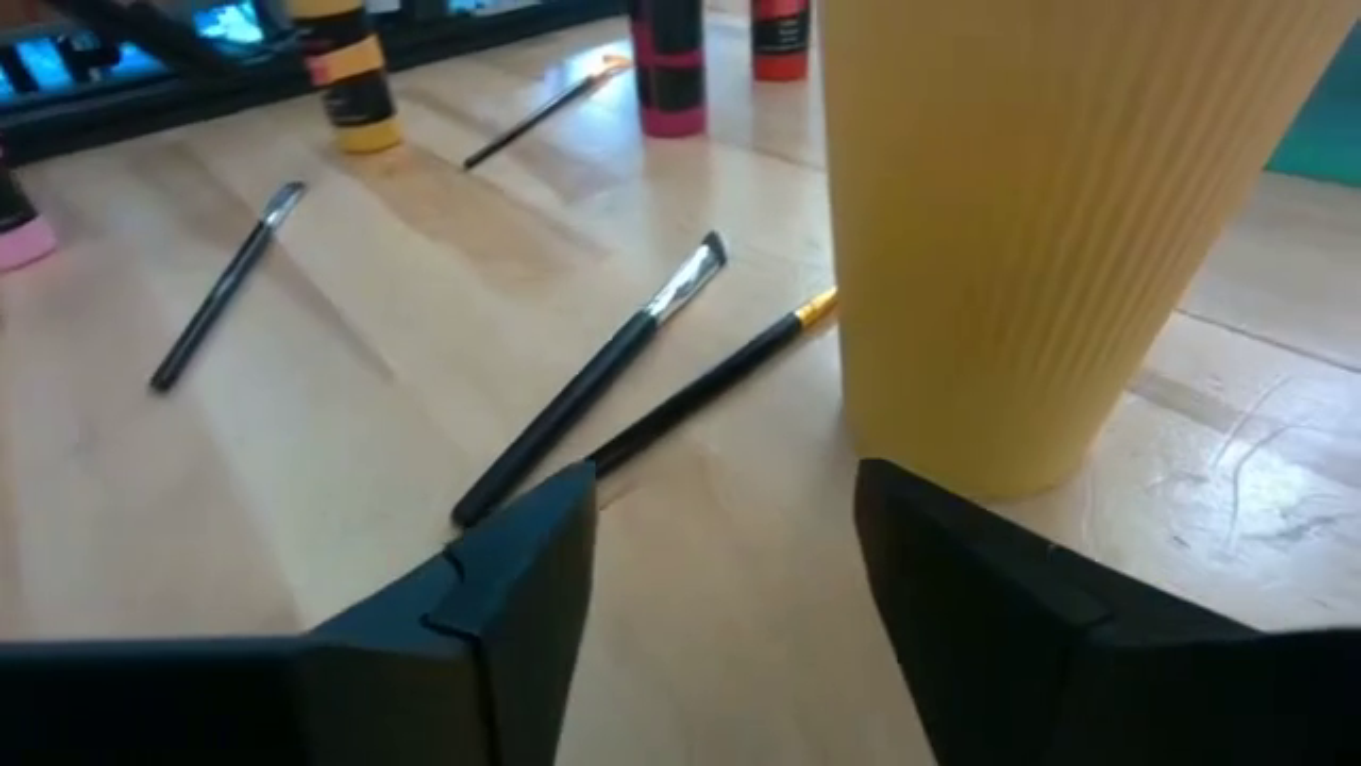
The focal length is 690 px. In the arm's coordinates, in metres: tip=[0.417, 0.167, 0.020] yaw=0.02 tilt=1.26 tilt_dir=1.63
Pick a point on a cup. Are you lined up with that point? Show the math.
Cup: at (1055, 128)
Where the gripper would land if it went straight down: (756, 611)
Offset right in the picture ≈ 0.046 m
Offset up in the picture ≈ 0.017 m
Picture right, in the arm's axes = (cos(yaw), sin(yaw)) = (cos(0.02), sin(0.02)) = (1.000, 0.020)
Picture up, in the arm's axes = (-sin(yaw), cos(yaw)) = (-0.020, 1.000)
Move = offset right × picture right + offset up × picture up = 0.046 × (1.000, 0.020) + 0.017 × (-0.020, 1.000) = (0.046, 0.018) m
Goal = tip + move = (0.417, 0.167) + (0.046, 0.018) = (0.463, 0.185) m
Distance to move = √(0.046² + 0.018²) = 0.049 m
Lined up (within 0.02 m)? 0.049 ≥ 0.02, so no
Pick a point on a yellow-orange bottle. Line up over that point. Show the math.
Yellow-orange bottle: at (337, 41)
Where the gripper would land if it went straight down: (756, 611)
Offset right in the picture ≈ -0.164 m
Offset up in the picture ≈ 0.268 m
Picture right, in the arm's axes = (cos(yaw), sin(yaw)) = (cos(0.02), sin(0.02)) = (1.000, 0.020)
Picture up, in the arm's axes = (-sin(yaw), cos(yaw)) = (-0.020, 1.000)
Move = offset right × picture right + offset up × picture up = -0.164 × (1.000, 0.020) + 0.268 × (-0.020, 1.000) = (-0.169, 0.265) m
Goal = tip + move = (0.417, 0.167) + (-0.169, 0.265) = (0.248, 0.432) m
Distance to move = √((-0.169)² + 0.265²) = 0.314 m
Lined up before moving (within 0.02 m)? 0.314 ≥ 0.02, so no
